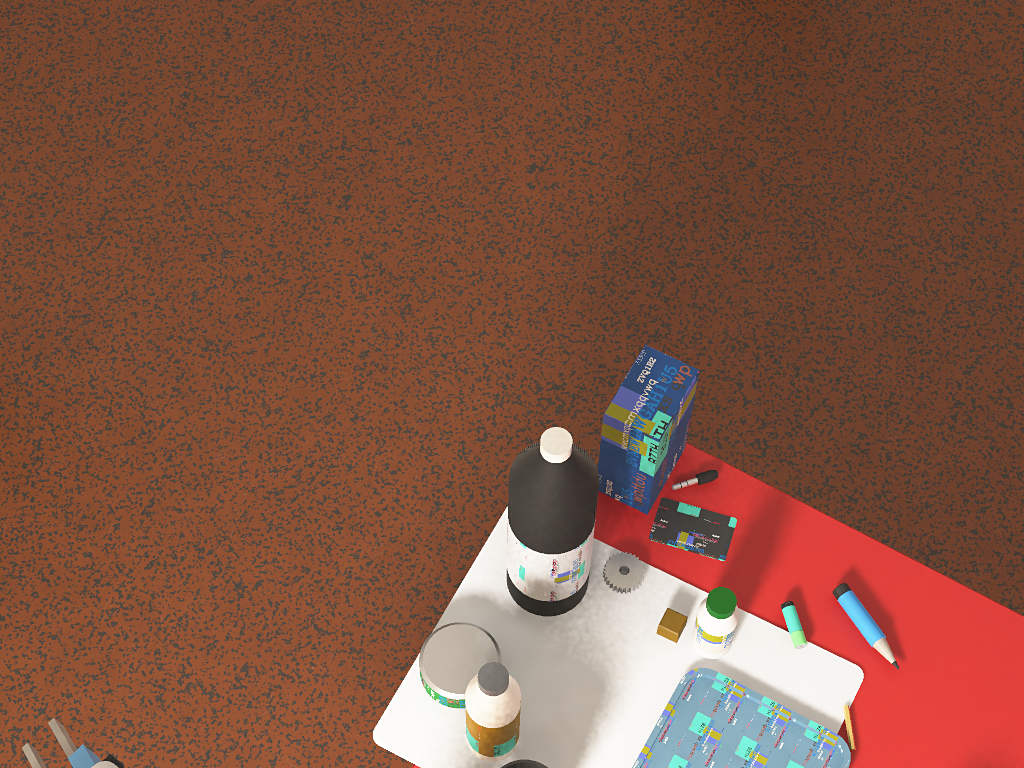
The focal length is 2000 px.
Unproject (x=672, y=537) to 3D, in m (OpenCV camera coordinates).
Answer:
(0.174, 0.166, 2.168)

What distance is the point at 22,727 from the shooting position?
2766 millimetres

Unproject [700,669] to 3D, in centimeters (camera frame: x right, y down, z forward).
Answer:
(19.6, 29.7, 207.8)

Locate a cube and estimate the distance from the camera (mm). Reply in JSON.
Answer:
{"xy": [672, 625], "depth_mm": 2089}

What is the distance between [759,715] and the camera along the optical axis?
2.063 metres

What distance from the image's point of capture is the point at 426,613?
2.858m

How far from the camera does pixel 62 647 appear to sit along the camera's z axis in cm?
282.6

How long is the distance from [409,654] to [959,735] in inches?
38.47

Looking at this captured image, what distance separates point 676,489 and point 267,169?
1.286 metres

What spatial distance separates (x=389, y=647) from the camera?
9.289 ft

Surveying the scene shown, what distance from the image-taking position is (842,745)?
203.8cm

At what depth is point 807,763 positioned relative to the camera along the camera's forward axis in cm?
203.7

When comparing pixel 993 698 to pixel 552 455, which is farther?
pixel 993 698

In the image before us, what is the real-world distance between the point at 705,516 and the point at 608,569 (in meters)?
0.130

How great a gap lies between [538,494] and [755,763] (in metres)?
0.383

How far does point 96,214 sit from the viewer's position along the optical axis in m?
3.194

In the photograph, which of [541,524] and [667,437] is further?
[667,437]

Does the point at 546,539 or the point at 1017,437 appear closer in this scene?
the point at 546,539

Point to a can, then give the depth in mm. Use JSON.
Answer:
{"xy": [455, 661], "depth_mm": 2054}
